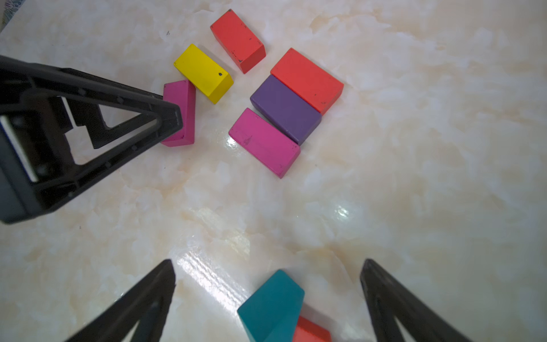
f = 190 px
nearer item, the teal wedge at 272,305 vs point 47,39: the teal wedge at 272,305
